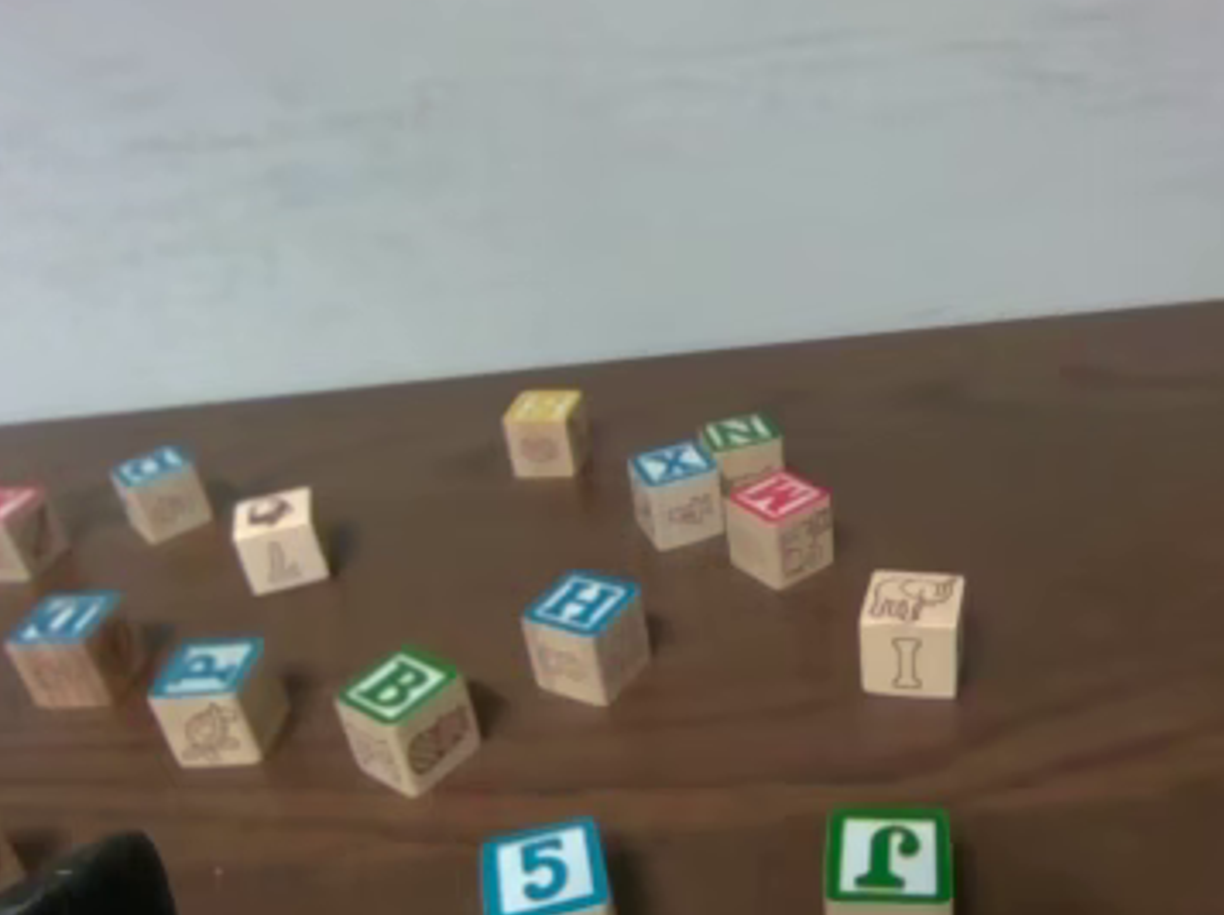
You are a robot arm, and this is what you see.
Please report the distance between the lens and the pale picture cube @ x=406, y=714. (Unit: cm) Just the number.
33.3
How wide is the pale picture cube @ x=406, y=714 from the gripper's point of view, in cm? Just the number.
4.2
